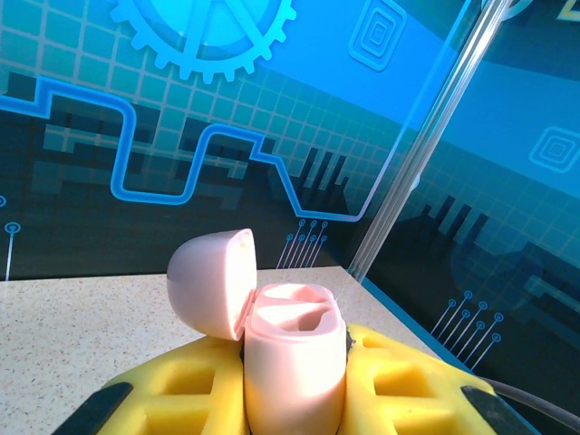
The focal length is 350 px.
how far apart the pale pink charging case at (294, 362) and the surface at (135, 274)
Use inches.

24.9

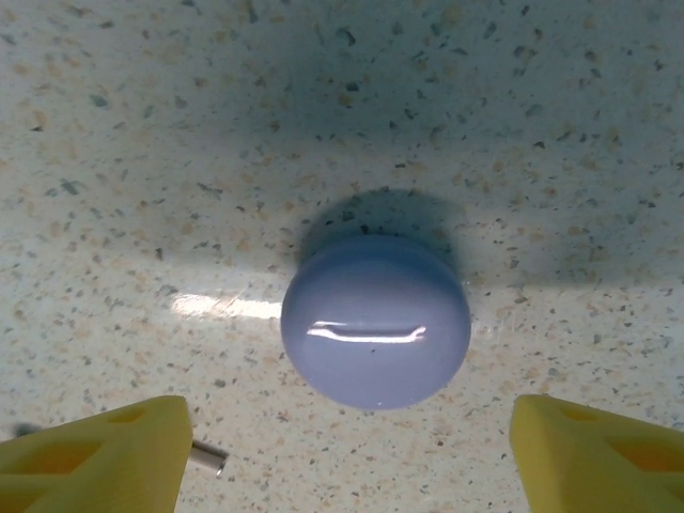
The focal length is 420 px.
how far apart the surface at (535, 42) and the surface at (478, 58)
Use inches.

0.5

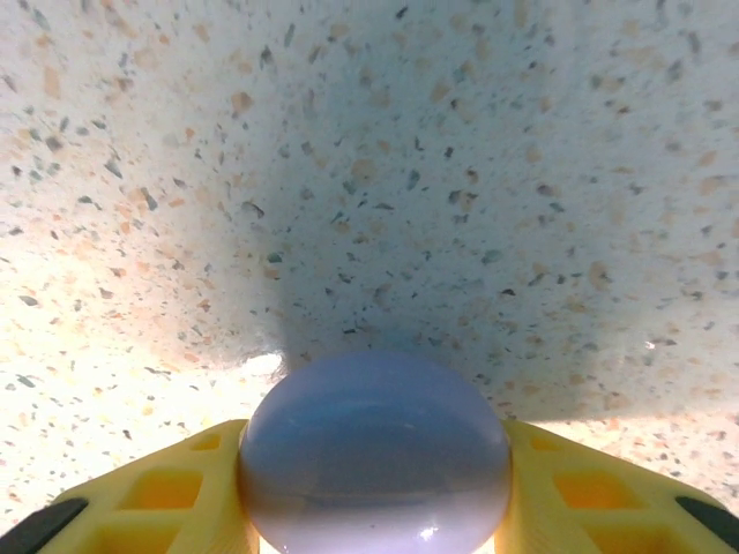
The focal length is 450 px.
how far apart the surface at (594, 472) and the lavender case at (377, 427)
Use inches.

1.4

